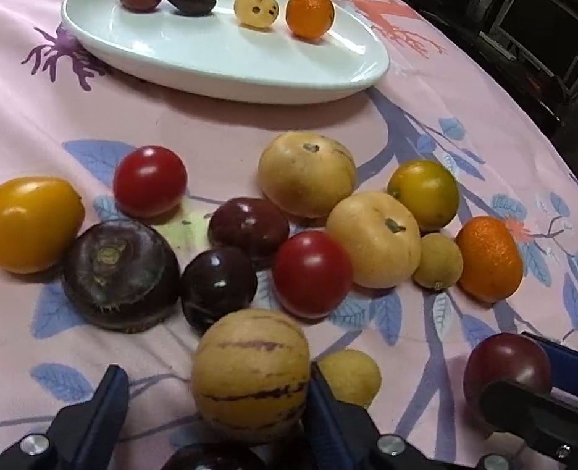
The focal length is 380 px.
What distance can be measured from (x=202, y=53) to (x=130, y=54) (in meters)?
0.082

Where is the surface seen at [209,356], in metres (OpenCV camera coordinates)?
(-0.021, 0.032, 0.096)

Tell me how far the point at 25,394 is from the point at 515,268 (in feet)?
0.734

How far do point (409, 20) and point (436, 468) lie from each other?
0.544 metres

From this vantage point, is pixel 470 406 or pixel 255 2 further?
pixel 255 2

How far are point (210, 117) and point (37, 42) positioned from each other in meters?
0.158

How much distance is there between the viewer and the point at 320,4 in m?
0.285

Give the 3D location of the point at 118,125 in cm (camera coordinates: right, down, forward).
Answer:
(-8.8, -6.1, 18.4)

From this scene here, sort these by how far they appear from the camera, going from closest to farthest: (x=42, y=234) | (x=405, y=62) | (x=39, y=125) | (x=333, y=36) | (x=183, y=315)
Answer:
(x=42, y=234)
(x=183, y=315)
(x=39, y=125)
(x=333, y=36)
(x=405, y=62)

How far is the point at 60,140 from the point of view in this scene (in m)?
0.167

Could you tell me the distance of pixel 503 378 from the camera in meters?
0.114

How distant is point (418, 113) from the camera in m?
0.295

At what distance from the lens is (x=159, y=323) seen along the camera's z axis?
0.127 meters

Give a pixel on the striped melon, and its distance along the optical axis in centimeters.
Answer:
(251, 375), 9.2 centimeters

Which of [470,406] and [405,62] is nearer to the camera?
[470,406]

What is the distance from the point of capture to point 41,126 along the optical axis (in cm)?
16.8

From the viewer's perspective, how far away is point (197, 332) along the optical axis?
130 millimetres

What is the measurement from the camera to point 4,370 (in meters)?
0.097
